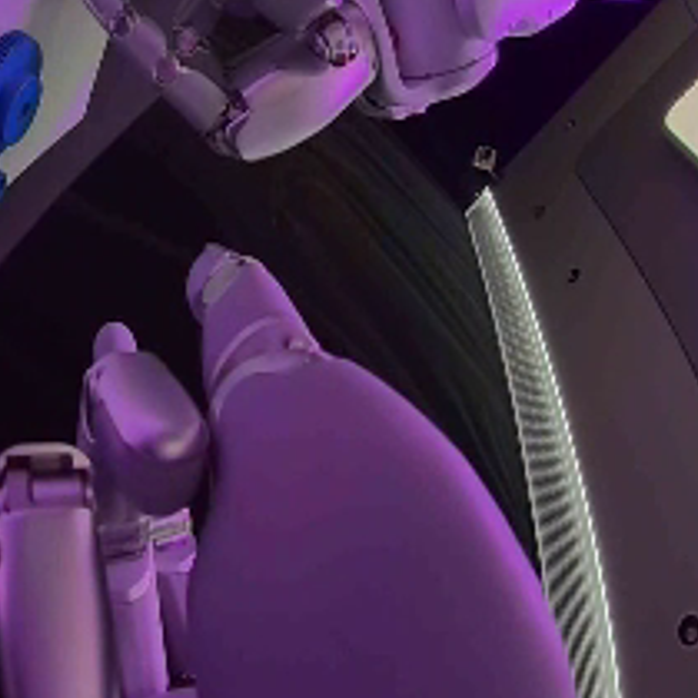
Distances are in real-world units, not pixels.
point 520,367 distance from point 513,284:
0.54 m
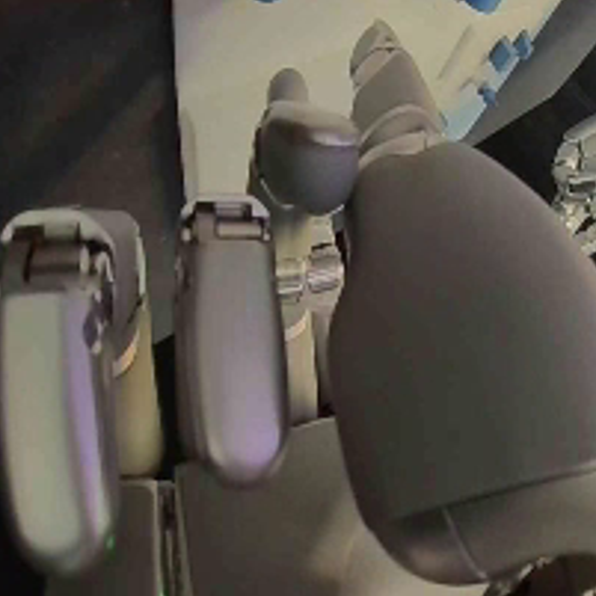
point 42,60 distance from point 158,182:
0.10 m
